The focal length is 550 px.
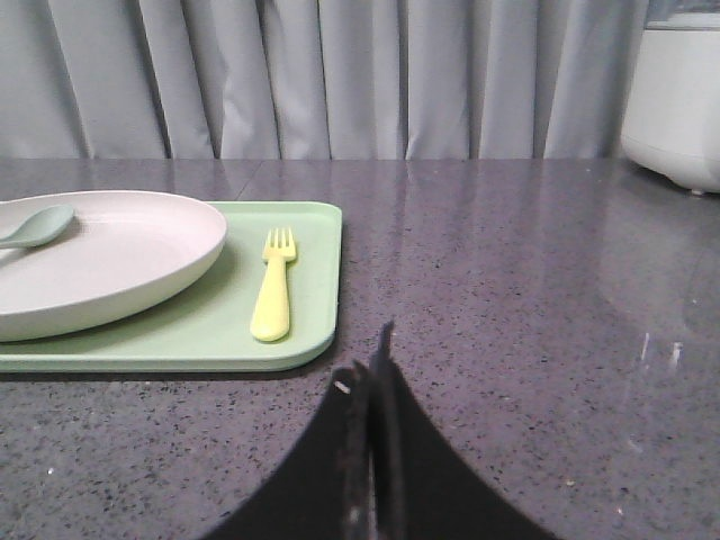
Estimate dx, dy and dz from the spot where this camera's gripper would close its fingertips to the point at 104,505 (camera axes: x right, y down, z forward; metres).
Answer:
(-0.098, 0.062, 0.095)

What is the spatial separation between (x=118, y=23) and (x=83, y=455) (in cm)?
61.6

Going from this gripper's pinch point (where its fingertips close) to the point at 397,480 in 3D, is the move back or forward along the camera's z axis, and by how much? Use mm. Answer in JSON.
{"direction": "back", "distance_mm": 44}

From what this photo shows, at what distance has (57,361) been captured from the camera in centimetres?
28.3

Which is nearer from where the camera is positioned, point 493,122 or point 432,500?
point 432,500

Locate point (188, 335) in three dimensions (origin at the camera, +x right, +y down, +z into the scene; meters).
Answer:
(-0.097, 0.046, 0.321)

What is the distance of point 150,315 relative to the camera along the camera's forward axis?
343 mm

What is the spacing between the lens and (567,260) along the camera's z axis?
427mm

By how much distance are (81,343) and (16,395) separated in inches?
1.75

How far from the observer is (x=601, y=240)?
0.464 meters

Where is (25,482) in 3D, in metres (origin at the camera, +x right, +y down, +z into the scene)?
(-0.132, 0.090, 0.222)

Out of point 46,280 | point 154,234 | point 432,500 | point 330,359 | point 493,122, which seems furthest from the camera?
point 493,122

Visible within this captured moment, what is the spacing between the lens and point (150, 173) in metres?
0.675

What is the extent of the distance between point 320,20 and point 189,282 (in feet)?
1.516

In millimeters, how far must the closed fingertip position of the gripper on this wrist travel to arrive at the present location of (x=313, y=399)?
158

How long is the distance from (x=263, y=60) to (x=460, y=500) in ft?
2.394

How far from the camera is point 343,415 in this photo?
9.1cm

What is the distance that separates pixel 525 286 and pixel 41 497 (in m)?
0.302

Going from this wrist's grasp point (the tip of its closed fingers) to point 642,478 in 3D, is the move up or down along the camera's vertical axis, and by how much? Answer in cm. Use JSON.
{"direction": "down", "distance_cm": 5.6}

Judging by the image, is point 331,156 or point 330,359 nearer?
point 330,359

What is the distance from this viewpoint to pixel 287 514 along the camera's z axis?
0.215 feet

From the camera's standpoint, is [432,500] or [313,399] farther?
[313,399]

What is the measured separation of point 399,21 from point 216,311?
19.26 inches

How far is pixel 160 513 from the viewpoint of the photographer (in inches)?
8.18

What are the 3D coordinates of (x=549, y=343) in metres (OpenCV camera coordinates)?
(0.109, 0.049, 0.315)

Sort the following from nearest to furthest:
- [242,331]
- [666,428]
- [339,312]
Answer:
[666,428] < [242,331] < [339,312]

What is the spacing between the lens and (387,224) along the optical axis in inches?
19.90
